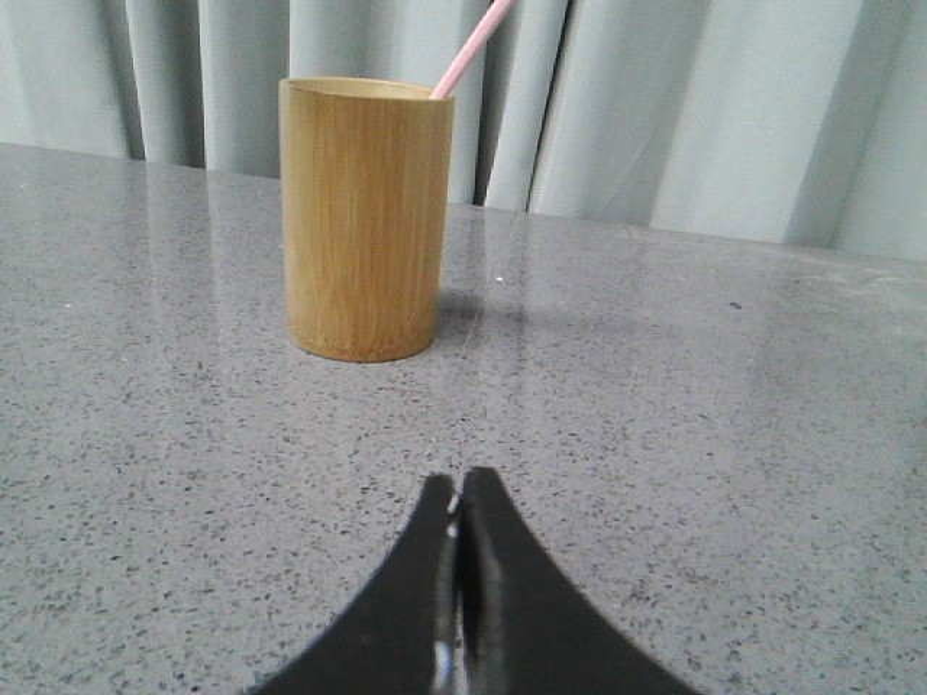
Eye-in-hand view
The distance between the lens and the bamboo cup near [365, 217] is 12.7 inches.
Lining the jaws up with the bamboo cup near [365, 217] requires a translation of 1.8 inches left and 0.2 inches up.
